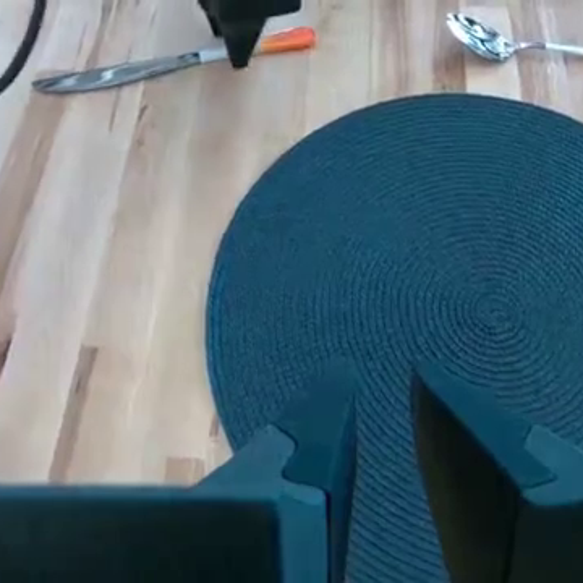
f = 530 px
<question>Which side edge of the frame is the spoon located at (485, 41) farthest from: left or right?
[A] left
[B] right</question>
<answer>[A] left</answer>
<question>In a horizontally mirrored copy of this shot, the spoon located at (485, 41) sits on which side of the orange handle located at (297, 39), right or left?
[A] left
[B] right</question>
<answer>[A] left</answer>
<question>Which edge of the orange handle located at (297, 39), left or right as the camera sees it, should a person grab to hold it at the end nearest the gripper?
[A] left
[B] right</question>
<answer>[B] right</answer>
